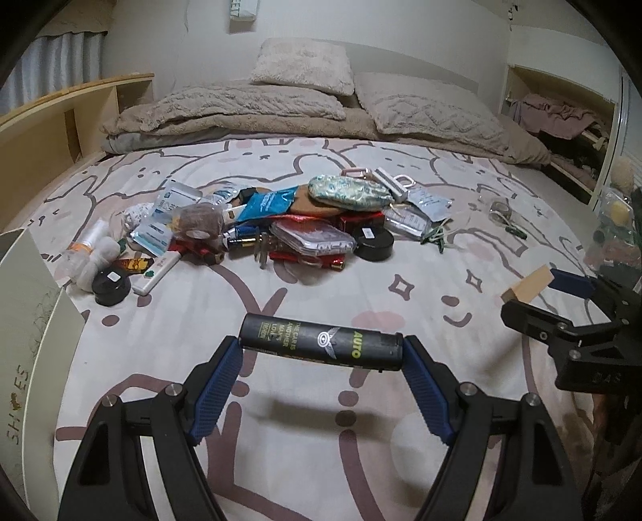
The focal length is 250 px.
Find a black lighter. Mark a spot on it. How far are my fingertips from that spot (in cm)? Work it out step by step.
Where the fingertips would meet: pixel (318, 339), depth ≈ 13.1 cm
Black lighter: pixel (295, 339), depth ≈ 10.9 cm
Ahead = object depth − fingertip depth = 10.9 − 13.1 = -2.2 cm
Right of the fingertips ≈ -1.0 cm
Down from the fingertips ≈ -0.6 cm
Distance = √(ahead² + right² + down²) = √((-2.2)² + (-1.0)² + (-0.6)²) = 2.5 cm
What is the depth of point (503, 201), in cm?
44.4
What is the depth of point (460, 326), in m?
0.199
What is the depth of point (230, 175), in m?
0.430
